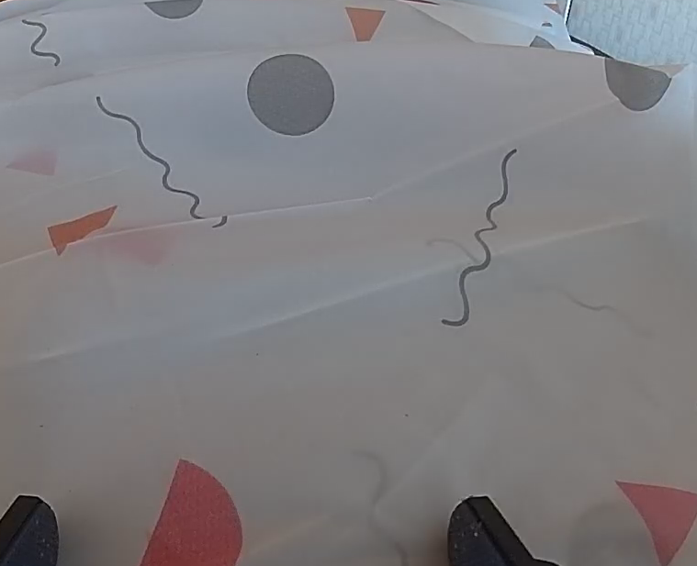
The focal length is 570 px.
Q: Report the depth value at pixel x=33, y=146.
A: Pixel x=33, y=146 sits about 207 millimeters away.
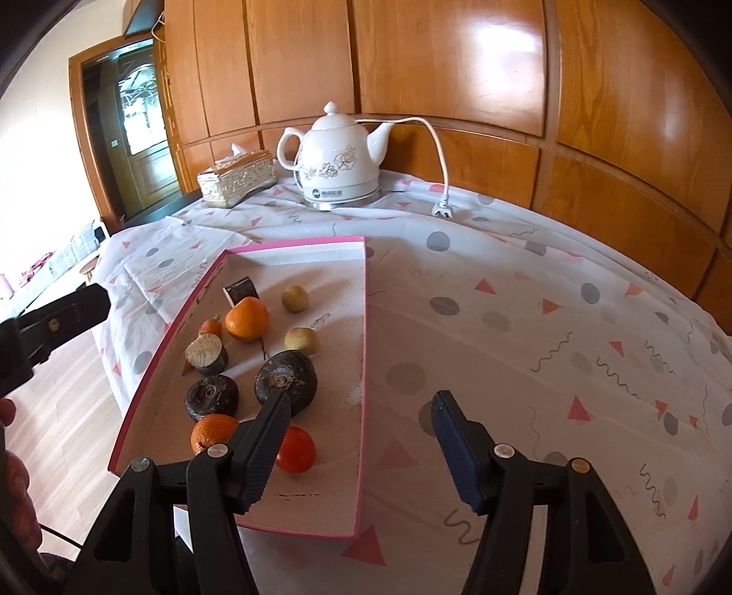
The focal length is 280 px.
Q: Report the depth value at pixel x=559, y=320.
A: Pixel x=559, y=320 sits about 254 millimeters away.
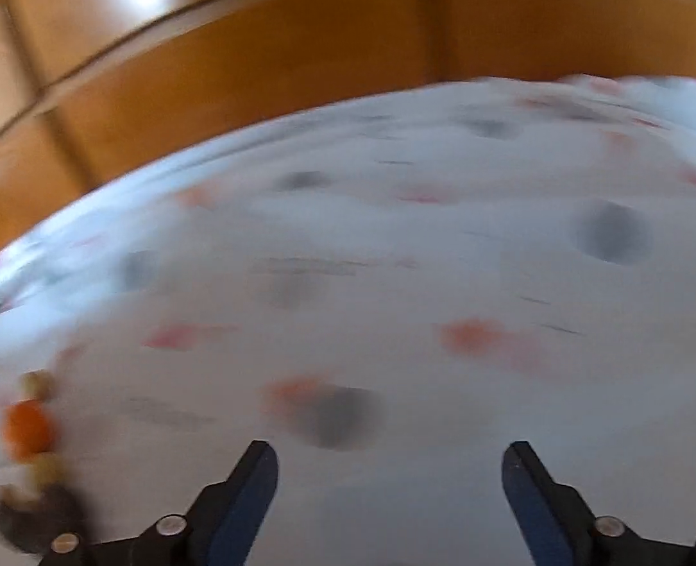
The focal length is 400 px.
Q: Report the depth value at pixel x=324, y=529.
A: Pixel x=324, y=529 sits about 125 millimeters away.
